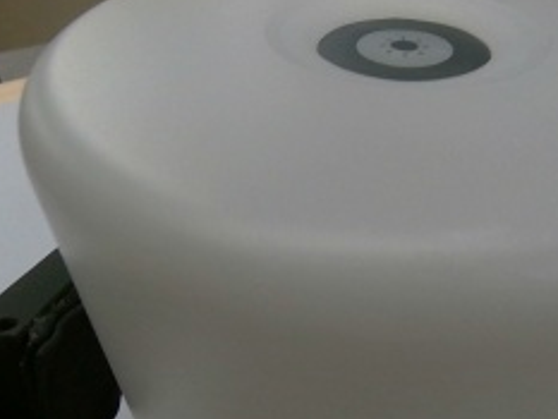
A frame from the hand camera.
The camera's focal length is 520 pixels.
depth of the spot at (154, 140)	5.2 centimetres
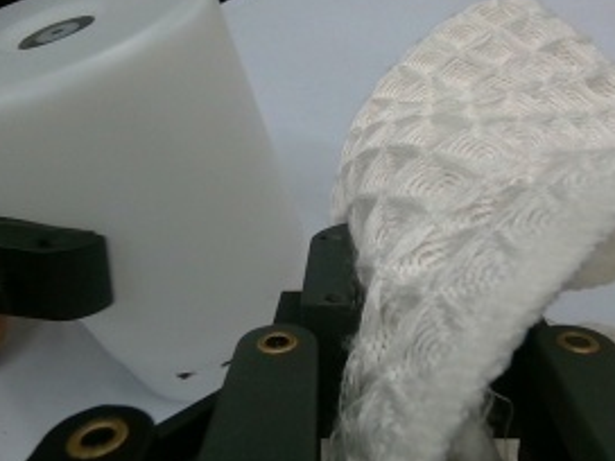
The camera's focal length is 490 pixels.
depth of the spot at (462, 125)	8.9 centimetres
